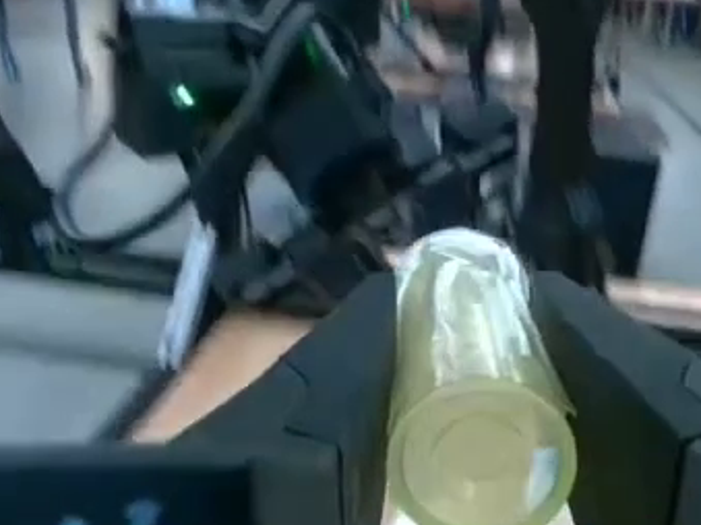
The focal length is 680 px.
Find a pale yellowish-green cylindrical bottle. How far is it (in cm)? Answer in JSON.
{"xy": [466, 383], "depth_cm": 7.9}
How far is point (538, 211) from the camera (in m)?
0.63
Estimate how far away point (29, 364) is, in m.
1.98
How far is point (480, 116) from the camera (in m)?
0.39
